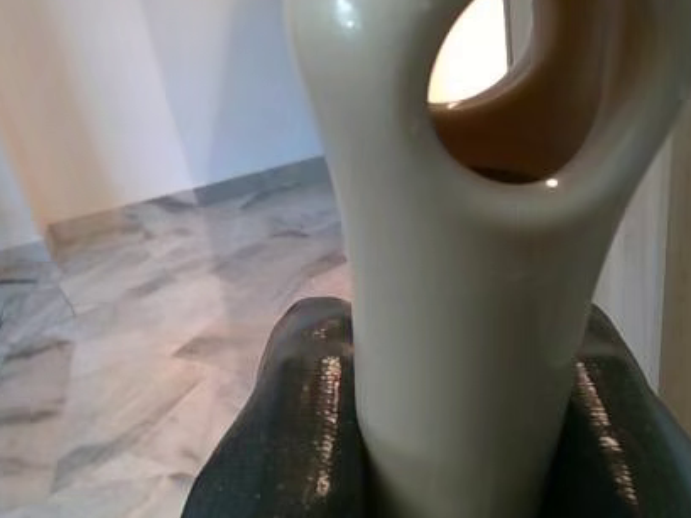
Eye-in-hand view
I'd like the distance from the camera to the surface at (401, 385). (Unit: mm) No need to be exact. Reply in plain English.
The camera is separated from the surface at (401, 385) by 61 mm.

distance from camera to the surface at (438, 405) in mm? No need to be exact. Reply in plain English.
Along the camera's viewing axis, the surface at (438, 405) is 61 mm out.

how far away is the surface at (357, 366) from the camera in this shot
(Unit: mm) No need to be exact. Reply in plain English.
From the lens, the surface at (357, 366) is about 63 mm away.

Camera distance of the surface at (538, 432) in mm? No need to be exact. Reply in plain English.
The surface at (538, 432) lies at roughly 60 mm from the camera.

